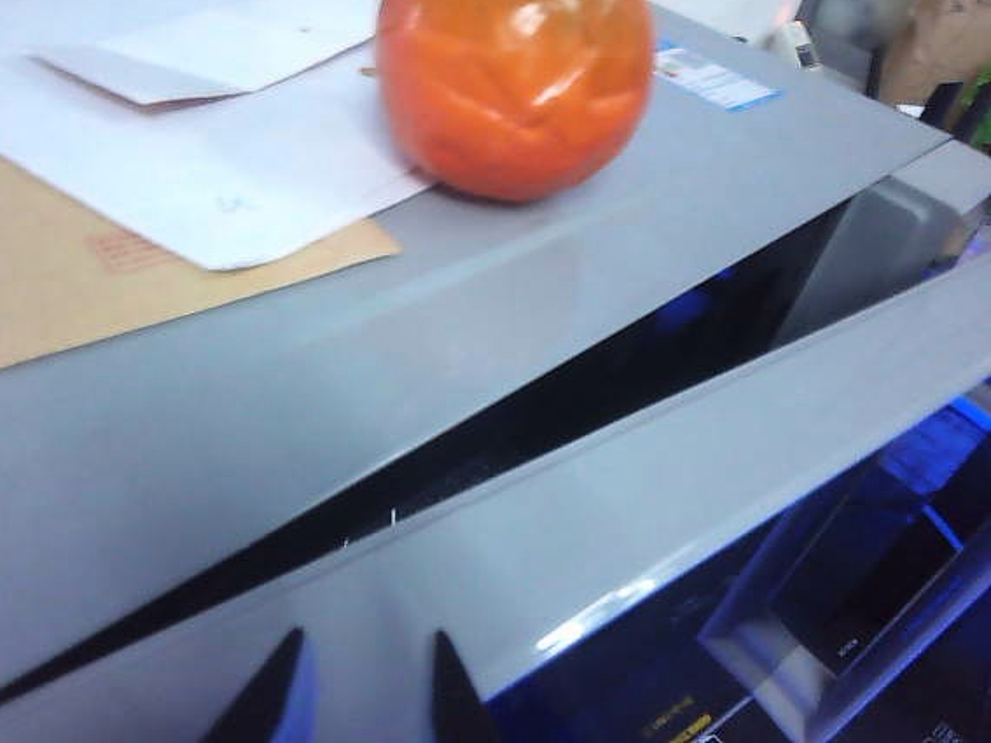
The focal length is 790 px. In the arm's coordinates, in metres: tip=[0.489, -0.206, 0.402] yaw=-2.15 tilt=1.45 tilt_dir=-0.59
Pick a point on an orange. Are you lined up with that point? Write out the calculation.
Orange: at (512, 49)
Spot straight below the gripper: (361, 712)
Error right in the image: about 0.019 m
Error up in the image: about 0.133 m
Image right, in the arm's axes = (cos(yaw), sin(yaw)) = (cos(-2.15), sin(-2.15)) = (-0.547, -0.837)
Image up, in the arm's axes = (-sin(yaw), cos(yaw)) = (0.837, -0.547)
Move = error right * image right + error up * image up = 0.019 * (-0.547, -0.837) + 0.133 * (0.837, -0.547) = (0.101, -0.089) m
Goal = tip + move = (0.489, -0.206) + (0.101, -0.089) = (0.590, -0.295) m
Length of the move = sqrt(0.101^2 + (-0.089)^2) = 0.135 m
Lined up (within 0.02 m)? 0.135 >= 0.02, so no
